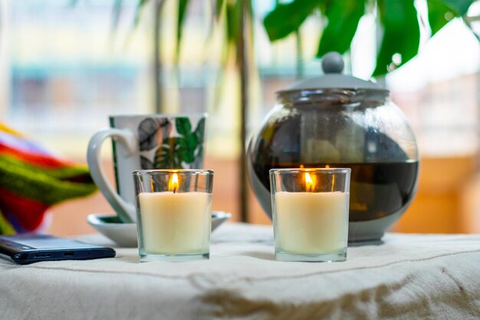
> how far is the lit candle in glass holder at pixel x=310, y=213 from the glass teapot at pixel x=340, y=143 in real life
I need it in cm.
13.8 centimeters.
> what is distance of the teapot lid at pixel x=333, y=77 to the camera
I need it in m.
0.986 meters.
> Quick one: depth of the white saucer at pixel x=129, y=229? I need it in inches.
38.6 inches.
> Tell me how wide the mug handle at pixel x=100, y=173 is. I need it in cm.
4.5 centimeters.
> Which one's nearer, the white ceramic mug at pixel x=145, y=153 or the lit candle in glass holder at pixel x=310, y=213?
The lit candle in glass holder.
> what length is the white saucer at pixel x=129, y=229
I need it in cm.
13.1 centimeters.
